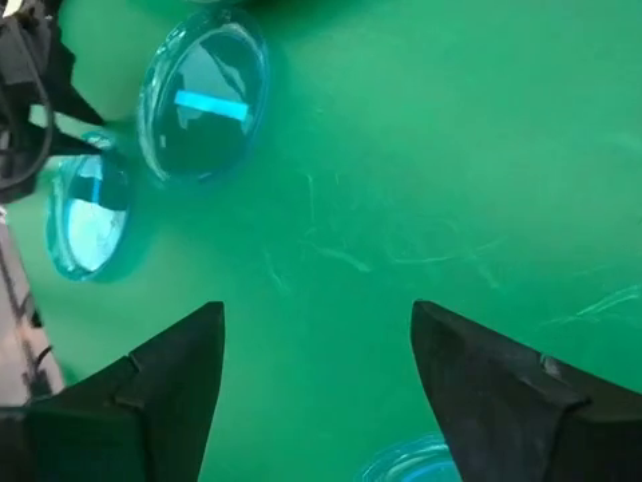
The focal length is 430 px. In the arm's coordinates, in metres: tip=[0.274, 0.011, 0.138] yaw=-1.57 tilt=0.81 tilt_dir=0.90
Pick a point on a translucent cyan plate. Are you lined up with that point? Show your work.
Translucent cyan plate: at (202, 95)
Spot straight below the gripper: (479, 303)
Gap right in the picture ≈ -0.211 m
Gap up in the picture ≈ 0.172 m
Picture right, in the arm's axes = (cos(yaw), sin(yaw)) = (cos(-1.57), sin(-1.57)) = (0.001, -1.000)
Picture up, in the arm's axes = (-sin(yaw), cos(yaw)) = (1.000, 0.001)
Move = gap right × picture right + gap up × picture up = -0.211 × (0.001, -1.000) + 0.172 × (1.000, 0.001) = (0.172, 0.211) m
Target = tip + move = (0.274, 0.011) + (0.172, 0.211) = (0.446, 0.222) m
Distance to move = √(0.172² + 0.211²) = 0.272 m
Lined up (within 0.02 m)? 0.272 ≥ 0.02, so no
